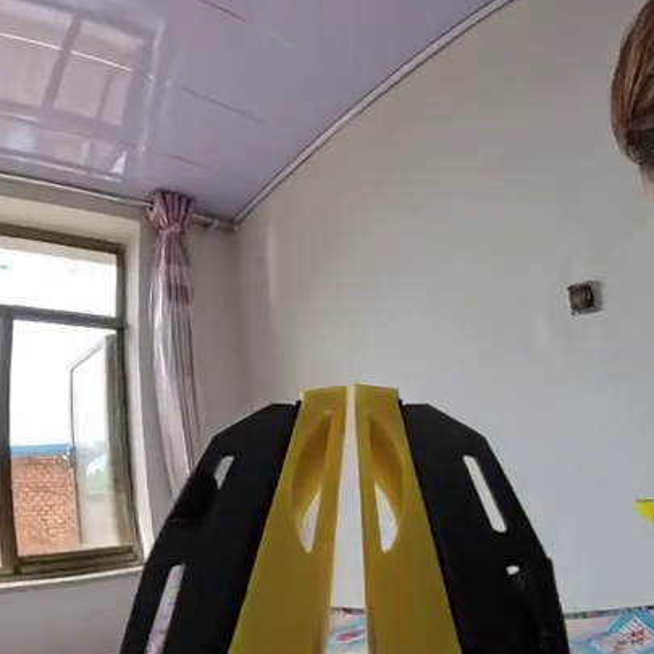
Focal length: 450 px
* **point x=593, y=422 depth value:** 3.9 ft.
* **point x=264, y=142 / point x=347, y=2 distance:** 3.1 ft.
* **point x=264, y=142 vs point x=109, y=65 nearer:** Point x=109, y=65.
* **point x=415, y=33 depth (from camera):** 5.5 ft.
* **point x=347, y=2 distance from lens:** 5.0 ft.
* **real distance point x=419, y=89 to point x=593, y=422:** 4.9 ft.
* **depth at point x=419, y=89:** 5.9 ft.
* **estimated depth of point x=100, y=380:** 8.0 ft.
